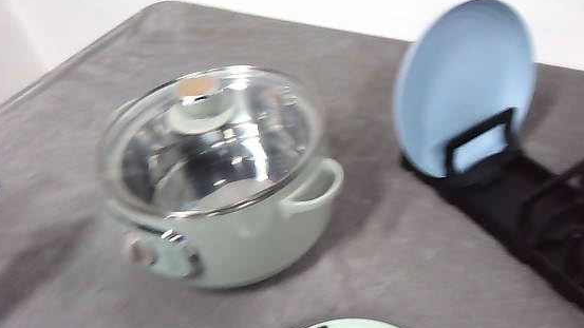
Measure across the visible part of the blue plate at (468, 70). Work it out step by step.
Real size ≈ 19.5 cm
Edges: (396, 126), (529, 38)
Size in pixels = √((529 − 396)² + (126 − 38)²) = 159 px
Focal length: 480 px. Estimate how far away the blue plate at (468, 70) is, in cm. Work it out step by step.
Distance = focal length × real size ÷ size in pixels = 480 × 19.5 ÷ 159 = 58.9 cm
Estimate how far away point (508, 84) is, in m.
0.594
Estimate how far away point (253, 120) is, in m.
0.577
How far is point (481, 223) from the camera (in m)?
0.555
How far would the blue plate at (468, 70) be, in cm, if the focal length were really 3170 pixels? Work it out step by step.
Distance = focal length × real size ÷ size in pixels = 3170 × 19.5 ÷ 159 = 388.8 cm
